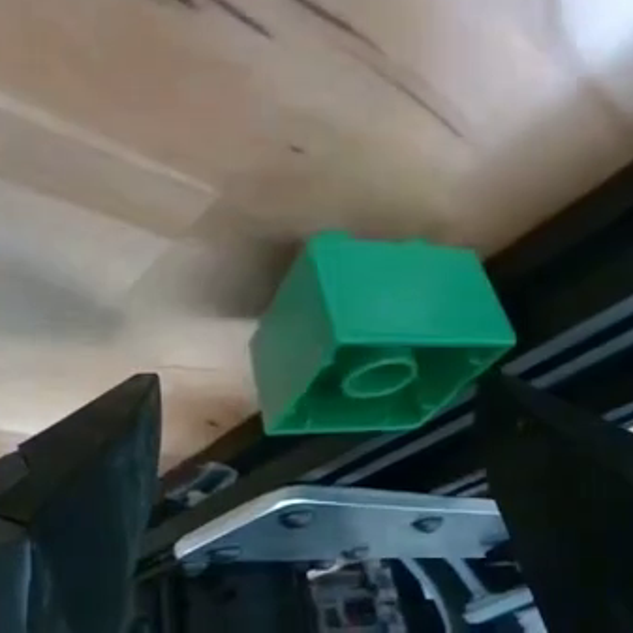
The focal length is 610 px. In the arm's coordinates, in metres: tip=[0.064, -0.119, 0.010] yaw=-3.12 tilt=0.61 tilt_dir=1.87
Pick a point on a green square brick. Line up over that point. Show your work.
Green square brick: at (384, 333)
Where the gripper would land: (312, 401)
Error right in the picture ≈ 0.009 m
Error up in the picture ≈ 0.021 m
Picture right, in the arm's axes = (cos(yaw), sin(yaw)) = (cos(-3.12), sin(-3.12)) = (-1.000, -0.022)
Picture up, in the arm's axes = (-sin(yaw), cos(yaw)) = (0.022, -1.000)
Move = error right × picture right + error up × picture up = 0.009 × (-1.000, -0.022) + 0.021 × (0.022, -1.000) = (-0.009, -0.021) m
Target = tip + move = (0.064, -0.119) + (-0.009, -0.021) = (0.055, -0.140) m
Distance to move = √((-0.009)² + (-0.021)²) = 0.023 m
Lined up already (within 0.02 m)? 0.023 ≥ 0.02, so no
